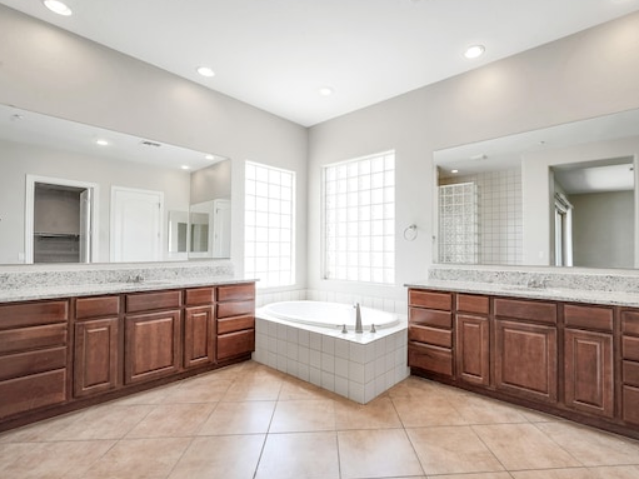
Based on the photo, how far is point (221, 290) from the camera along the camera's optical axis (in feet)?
10.9

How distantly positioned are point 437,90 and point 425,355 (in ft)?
8.48

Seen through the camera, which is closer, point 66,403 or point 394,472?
point 394,472

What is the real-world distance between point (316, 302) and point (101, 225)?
2.35 meters

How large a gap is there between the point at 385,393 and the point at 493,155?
232 cm

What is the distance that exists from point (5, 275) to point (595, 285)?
4374mm

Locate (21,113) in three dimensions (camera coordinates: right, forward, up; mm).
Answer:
(-2188, 2713, 931)

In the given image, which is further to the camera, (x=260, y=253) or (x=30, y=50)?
(x=260, y=253)

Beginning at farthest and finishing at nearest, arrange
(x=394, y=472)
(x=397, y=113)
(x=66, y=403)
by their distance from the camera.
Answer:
(x=397, y=113)
(x=66, y=403)
(x=394, y=472)

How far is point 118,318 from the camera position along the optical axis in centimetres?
271

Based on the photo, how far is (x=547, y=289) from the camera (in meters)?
2.50

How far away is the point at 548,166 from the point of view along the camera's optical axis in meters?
2.69

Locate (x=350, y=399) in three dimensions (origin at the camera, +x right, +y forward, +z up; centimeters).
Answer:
(25, 253, -123)

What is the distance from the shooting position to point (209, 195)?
3.73 m

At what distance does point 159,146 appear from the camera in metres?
3.37

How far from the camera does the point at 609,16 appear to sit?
7.57 feet

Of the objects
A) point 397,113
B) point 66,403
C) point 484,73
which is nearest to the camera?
point 66,403

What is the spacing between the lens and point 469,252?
10.1 ft

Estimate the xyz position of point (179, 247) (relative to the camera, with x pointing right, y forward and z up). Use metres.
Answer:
(-1.39, 3.49, -0.08)

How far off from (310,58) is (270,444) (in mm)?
3052

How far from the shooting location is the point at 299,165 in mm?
4542

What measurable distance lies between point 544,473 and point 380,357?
1258 millimetres

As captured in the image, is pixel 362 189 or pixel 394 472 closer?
pixel 394 472
